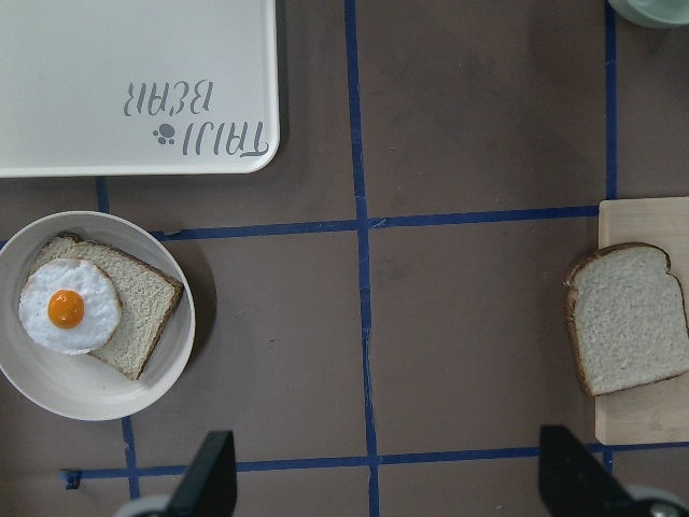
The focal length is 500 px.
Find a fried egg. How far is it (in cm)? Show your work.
Pixel: (70, 309)
Endpoints: (19, 306), (120, 306)
Apparent span = 120 − 19 = 101 px
Real span ≈ 9.4 cm
Depth = focal length × real span / apparent span = 500 × 9.4 / 101 = 46.5 cm
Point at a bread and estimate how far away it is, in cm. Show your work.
Pixel: (626, 301)
Endpoints: (612, 247), (641, 385)
Apparent span = √((641 − 612)² + (385 − 247)²) = 141 px
Real span ≈ 13.5 cm
Depth = focal length × real span / apparent span = 500 × 13.5 / 141 = 47.9 cm
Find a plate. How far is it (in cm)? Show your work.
Pixel: (75, 387)
Endpoints: (97, 212), (97, 419)
Apparent span = 419 − 212 = 207 px
Real span ≈ 19.8 cm
Depth = focal length × real span / apparent span = 500 × 19.8 / 207 = 47.8 cm
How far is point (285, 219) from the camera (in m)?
0.476
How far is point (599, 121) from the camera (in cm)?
46.4
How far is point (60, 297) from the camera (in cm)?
45.2
